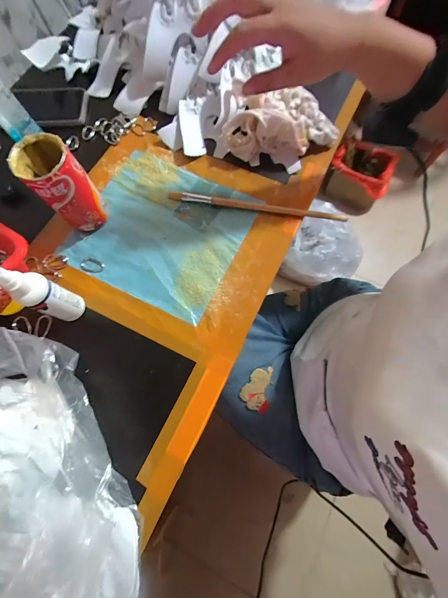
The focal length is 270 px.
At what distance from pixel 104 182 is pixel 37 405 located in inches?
13.35

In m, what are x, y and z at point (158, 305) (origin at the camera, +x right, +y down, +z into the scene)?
(-0.091, 0.009, 0.377)

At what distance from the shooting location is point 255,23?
26.3 centimetres

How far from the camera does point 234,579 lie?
86.7 cm

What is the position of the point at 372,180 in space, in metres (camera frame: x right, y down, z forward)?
(0.625, -0.495, 1.131)

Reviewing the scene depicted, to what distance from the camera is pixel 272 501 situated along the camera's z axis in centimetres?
92.7

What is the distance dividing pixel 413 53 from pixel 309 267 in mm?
755

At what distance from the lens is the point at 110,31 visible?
1.574 ft

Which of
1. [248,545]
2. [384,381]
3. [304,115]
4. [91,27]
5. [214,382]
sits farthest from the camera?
[248,545]

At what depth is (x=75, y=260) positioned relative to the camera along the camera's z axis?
0.401 m

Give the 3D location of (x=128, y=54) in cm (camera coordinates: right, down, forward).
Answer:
(-16.6, -42.5, 46.9)

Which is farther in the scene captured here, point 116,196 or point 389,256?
point 389,256

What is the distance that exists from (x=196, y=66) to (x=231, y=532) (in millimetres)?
1247

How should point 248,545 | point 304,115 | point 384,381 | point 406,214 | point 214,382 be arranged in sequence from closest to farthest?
point 384,381
point 214,382
point 304,115
point 248,545
point 406,214

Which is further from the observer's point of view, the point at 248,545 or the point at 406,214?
the point at 406,214

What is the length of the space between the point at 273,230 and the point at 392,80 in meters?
0.220

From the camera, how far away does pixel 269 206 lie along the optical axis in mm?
405

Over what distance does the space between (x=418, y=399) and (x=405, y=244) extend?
50.02 inches

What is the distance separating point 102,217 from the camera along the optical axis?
0.401 m

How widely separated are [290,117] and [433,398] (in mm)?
404

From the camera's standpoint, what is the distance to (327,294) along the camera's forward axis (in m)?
0.542

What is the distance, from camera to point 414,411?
0.667 ft

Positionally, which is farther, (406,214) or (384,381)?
(406,214)
